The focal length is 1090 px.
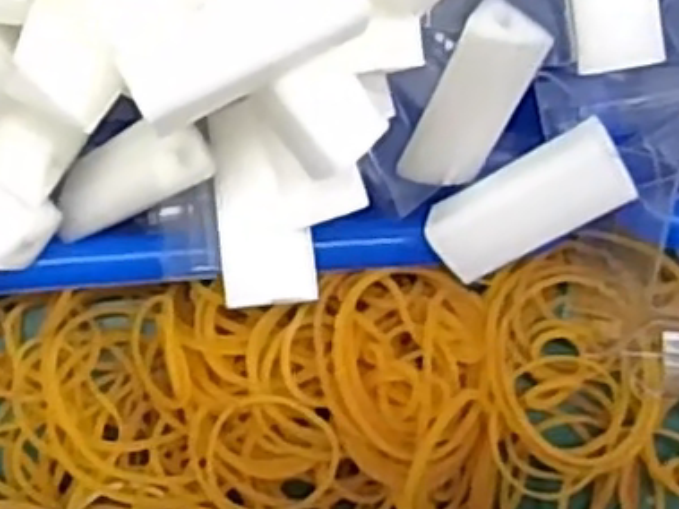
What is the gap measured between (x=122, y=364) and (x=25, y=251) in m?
0.049

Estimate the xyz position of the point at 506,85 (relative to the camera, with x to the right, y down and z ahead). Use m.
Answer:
(0.037, -0.037, 0.240)

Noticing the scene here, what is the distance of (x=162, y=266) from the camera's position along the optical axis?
25.1 cm

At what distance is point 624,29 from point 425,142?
0.050m

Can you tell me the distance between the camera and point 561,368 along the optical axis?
0.959 feet

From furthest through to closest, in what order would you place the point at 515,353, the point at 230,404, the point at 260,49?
the point at 515,353 → the point at 230,404 → the point at 260,49

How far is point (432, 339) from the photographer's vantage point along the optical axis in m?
0.269

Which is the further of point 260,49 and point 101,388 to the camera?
point 101,388

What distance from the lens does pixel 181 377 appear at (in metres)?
0.258

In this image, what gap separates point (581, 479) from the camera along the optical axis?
0.289 metres

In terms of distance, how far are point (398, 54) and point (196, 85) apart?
0.054m

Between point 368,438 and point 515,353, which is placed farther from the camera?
point 515,353

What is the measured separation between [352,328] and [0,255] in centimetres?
8.4

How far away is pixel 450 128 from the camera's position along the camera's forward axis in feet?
0.814

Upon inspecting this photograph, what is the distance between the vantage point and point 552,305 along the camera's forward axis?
29.5 cm

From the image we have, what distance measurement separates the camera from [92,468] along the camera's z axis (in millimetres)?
259

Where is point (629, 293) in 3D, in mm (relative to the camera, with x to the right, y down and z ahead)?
(77, 10, 292)

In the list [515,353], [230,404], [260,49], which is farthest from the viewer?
[515,353]

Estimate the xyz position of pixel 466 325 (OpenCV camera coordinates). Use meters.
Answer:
(0.032, 0.018, 0.279)

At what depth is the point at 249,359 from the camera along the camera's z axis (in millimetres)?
258

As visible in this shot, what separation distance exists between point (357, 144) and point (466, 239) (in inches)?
2.02

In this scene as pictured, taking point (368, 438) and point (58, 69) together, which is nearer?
point (58, 69)

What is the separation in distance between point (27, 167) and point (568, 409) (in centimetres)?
15.8
